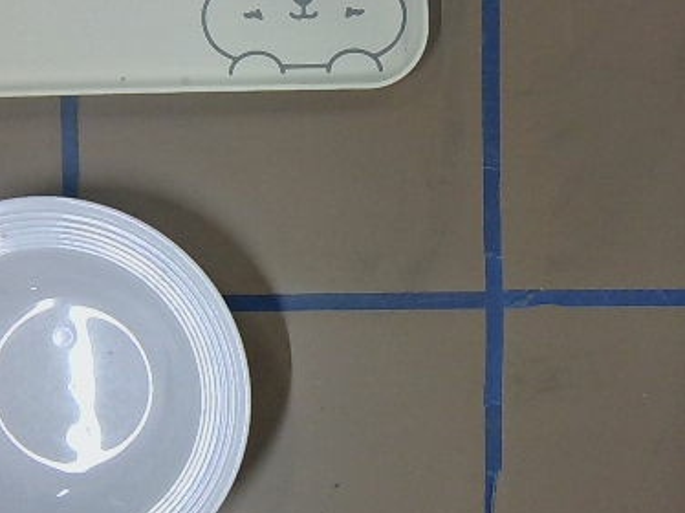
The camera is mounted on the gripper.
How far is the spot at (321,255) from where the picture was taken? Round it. 20 inches.
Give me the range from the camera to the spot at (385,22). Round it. 19 inches.
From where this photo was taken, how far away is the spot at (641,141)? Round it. 19 inches.
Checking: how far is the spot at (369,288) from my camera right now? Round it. 20 inches.
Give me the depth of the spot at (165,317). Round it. 19 inches.
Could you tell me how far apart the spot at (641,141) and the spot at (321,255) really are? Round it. 8 inches.
